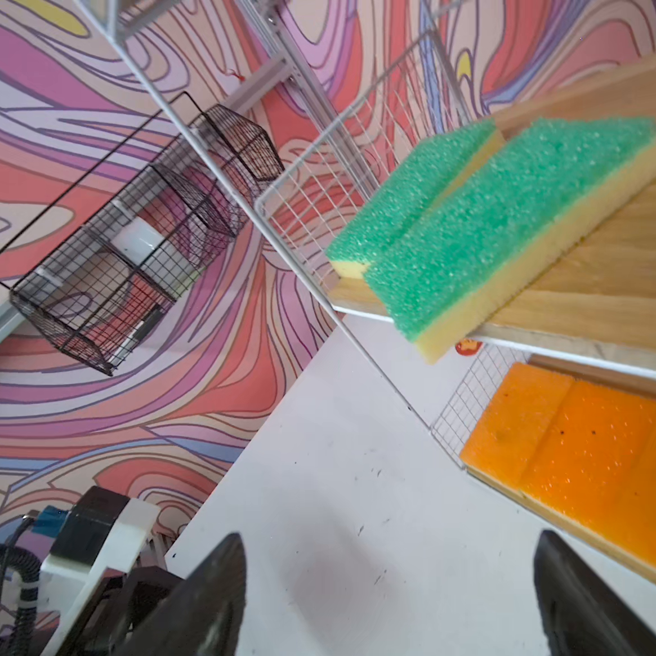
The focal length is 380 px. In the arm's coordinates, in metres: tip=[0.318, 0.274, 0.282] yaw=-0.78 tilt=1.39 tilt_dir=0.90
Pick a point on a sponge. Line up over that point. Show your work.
Sponge: at (565, 172)
Spot straight below the gripper: (410, 577)
Gap right in the image ≈ 0.091 m
Gap up in the image ≈ 0.108 m
Image right, in the arm's axes = (cos(yaw), sin(yaw)) = (cos(-0.78), sin(-0.78)) = (0.711, -0.703)
Image up, in the arm's axes = (-sin(yaw), cos(yaw)) = (0.703, 0.711)
Move = gap right · image right + gap up · image up = 0.091 · (0.711, -0.703) + 0.108 · (0.703, 0.711) = (0.141, 0.013) m
Goal = tip + move = (0.318, 0.274) + (0.141, 0.013) = (0.459, 0.287) m
Distance to move = √(0.141² + 0.013²) = 0.142 m
Lined up before moving (within 0.02 m)? 0.142 ≥ 0.02, so no
